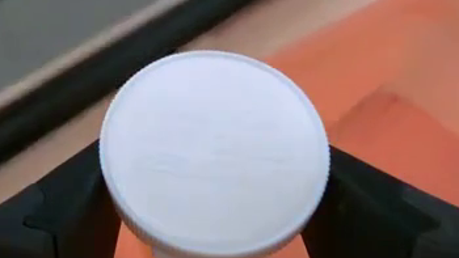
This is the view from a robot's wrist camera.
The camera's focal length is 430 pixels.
How far away from the viewer does the white-capped pill bottle sit? No need to be exact.
81 millimeters
Quick check: width of the white-capped pill bottle? No need to be exact.
45 millimeters
